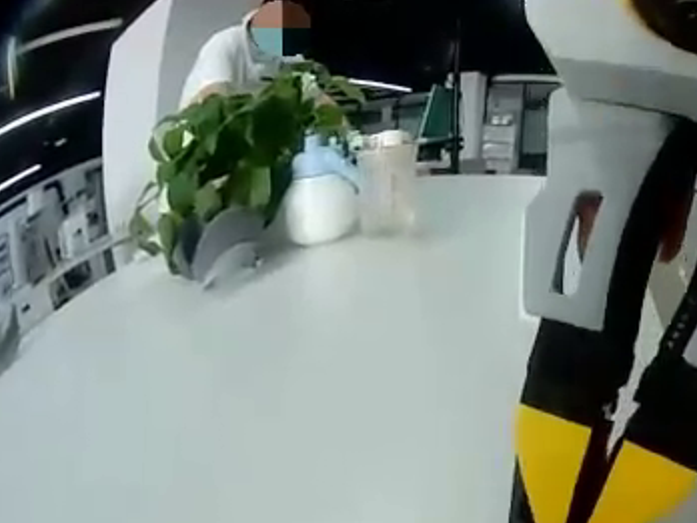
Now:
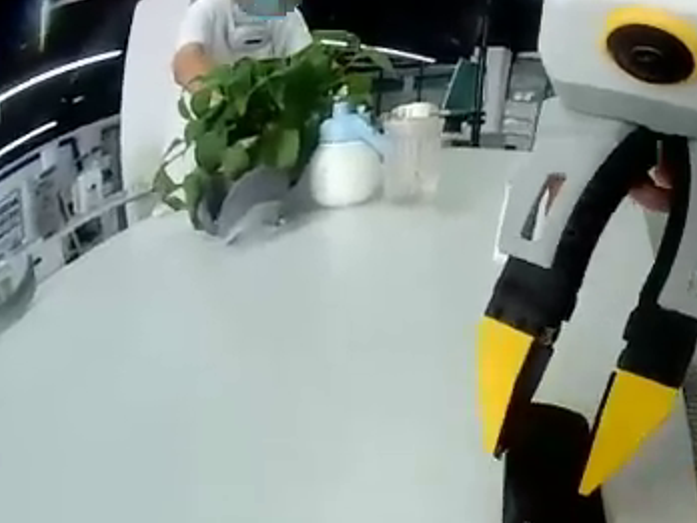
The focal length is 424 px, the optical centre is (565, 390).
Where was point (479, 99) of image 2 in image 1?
[456, 125]
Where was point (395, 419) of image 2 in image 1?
[380, 479]
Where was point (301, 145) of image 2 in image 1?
[273, 182]
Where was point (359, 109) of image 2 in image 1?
[331, 141]
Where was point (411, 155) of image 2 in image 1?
[387, 186]
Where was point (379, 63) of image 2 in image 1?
[353, 95]
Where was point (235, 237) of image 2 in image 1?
[212, 281]
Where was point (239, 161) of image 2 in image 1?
[211, 202]
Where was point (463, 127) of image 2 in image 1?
[442, 154]
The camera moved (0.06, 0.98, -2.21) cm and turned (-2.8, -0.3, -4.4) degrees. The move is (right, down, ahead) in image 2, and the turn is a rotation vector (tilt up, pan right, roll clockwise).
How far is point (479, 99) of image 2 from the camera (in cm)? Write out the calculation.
In image 1: (456, 125)
Lens distortion: too large to triangulate
Depth by eye ≈ 140.7 cm
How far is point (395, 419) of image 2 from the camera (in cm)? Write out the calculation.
In image 1: (380, 479)
Lens distortion: too large to triangulate
Depth by eye ≈ 19.2 cm
